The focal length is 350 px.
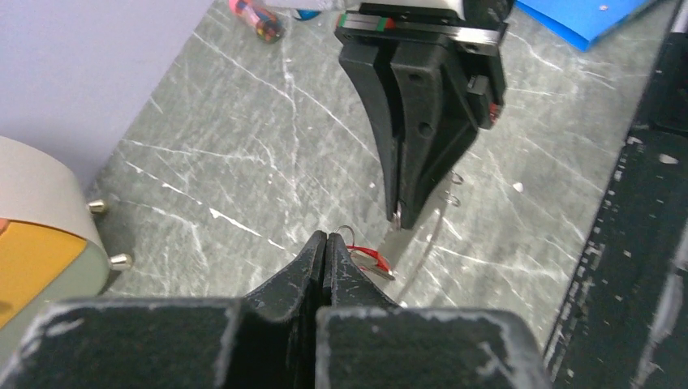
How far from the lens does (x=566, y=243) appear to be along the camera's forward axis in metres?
0.33

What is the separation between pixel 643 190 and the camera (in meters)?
0.33

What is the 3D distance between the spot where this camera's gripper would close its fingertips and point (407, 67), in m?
0.08

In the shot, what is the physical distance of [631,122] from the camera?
35.1 cm

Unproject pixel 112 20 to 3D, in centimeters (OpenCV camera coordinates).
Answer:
(-37.0, -28.2, 55.5)

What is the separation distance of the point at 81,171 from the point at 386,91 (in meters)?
0.63

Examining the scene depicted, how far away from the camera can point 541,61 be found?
0.41 m

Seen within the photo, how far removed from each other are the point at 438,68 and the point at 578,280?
0.28 meters

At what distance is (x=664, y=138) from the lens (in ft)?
1.10

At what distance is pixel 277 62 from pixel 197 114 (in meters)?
0.16

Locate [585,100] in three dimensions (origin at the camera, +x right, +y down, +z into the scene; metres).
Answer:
(0.261, -0.103, 0.374)

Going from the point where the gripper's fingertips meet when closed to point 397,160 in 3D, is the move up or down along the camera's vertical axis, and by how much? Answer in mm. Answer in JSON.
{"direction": "up", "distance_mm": 39}

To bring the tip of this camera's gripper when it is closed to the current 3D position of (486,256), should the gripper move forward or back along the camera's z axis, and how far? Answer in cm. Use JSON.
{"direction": "forward", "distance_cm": 20.4}

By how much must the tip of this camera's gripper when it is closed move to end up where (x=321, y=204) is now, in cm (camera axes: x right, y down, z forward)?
(-2.1, -0.8, 29.0)

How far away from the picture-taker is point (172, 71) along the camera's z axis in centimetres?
64.7

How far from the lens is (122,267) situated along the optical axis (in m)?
0.50

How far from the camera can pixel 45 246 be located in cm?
38.9

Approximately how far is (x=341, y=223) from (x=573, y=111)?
0.930 ft

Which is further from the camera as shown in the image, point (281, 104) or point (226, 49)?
point (226, 49)

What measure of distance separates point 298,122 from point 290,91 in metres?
0.06

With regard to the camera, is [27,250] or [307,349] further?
[27,250]

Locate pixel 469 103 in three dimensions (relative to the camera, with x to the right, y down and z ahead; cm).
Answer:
(7.1, -5.2, 19.6)

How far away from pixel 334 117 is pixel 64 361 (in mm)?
466

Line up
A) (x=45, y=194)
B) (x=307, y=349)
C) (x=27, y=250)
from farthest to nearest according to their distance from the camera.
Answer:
1. (x=45, y=194)
2. (x=27, y=250)
3. (x=307, y=349)

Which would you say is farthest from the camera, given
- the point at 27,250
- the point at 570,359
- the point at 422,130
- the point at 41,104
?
the point at 41,104

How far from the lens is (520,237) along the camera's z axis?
13.74 inches

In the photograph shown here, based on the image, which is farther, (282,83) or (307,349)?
(282,83)
